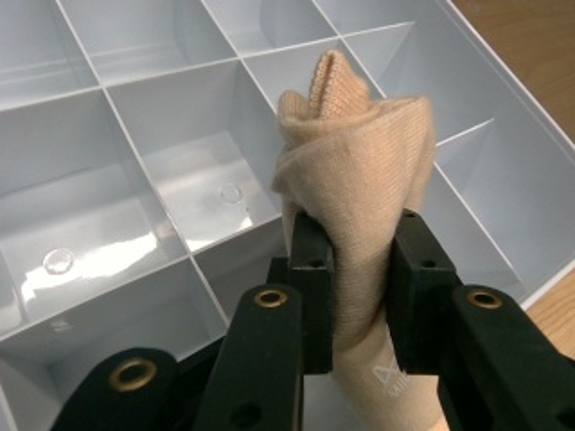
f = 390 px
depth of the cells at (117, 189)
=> 20.1 centimetres
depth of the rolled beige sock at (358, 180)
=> 8.3 centimetres
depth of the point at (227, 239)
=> 14.5 centimetres
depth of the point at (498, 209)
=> 22.6 centimetres
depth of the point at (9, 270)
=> 17.5 centimetres
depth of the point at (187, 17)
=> 21.7 centimetres
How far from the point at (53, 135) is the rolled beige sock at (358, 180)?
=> 14.3 centimetres
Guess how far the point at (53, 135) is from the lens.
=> 16.8 centimetres
